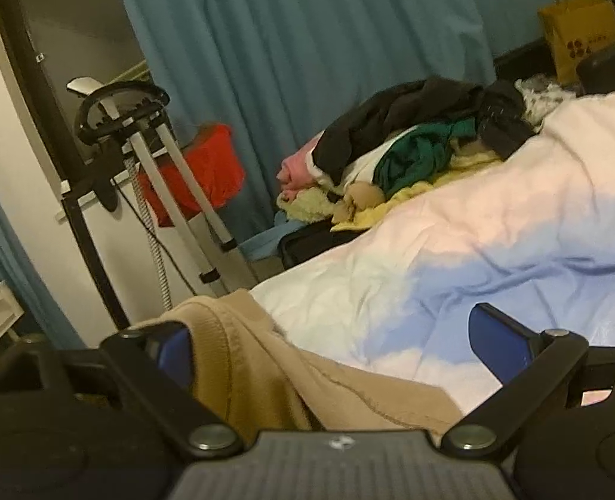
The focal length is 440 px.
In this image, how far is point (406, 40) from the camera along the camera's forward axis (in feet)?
4.603

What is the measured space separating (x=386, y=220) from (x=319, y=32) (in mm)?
1077

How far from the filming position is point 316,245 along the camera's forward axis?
1171mm

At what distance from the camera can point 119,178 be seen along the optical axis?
1.607 metres

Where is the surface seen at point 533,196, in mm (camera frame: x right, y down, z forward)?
(243, -54, 433)

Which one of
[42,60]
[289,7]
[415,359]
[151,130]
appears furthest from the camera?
[42,60]

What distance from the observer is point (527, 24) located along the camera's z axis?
138.0 cm

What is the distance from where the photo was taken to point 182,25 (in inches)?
52.87

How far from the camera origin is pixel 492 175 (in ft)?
1.705

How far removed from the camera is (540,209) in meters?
0.412

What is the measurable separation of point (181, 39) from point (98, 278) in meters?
0.841

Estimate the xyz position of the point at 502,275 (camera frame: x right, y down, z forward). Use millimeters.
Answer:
(175, 25, 373)

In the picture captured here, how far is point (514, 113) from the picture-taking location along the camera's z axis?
40.73 inches

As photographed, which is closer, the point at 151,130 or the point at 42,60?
the point at 151,130

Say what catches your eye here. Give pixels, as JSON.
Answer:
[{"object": "tan garment", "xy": [277, 371]}]

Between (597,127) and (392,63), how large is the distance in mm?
1103

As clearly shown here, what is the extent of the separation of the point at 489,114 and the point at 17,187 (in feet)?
5.937

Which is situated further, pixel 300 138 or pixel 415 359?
pixel 300 138
